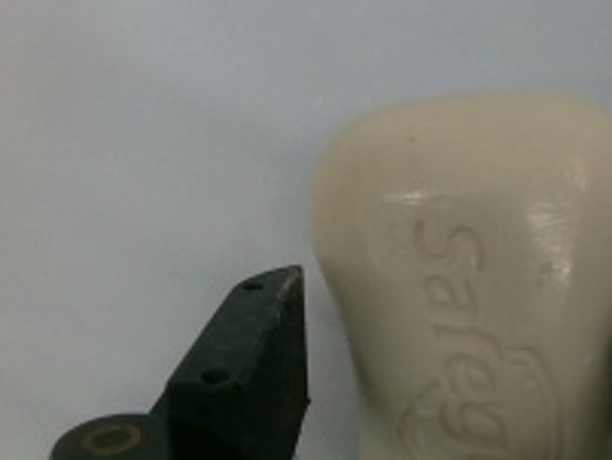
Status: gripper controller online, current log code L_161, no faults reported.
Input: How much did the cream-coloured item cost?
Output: Can't tell from the photo.
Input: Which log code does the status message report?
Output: The status message reports log code L_161.
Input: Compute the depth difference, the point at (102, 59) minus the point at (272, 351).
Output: 49 mm
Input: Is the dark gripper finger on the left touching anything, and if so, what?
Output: No, it isn't touching any object, as there is a visible gap between it and the cream-coloured item.
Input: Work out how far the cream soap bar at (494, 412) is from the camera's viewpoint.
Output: 73 mm
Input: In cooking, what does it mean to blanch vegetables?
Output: It means boiling them briefly and then cooling them quickly in ice water.
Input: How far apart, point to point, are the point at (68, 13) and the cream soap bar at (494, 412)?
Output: 104 mm
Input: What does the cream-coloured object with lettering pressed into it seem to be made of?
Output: It seems to be made of soap.
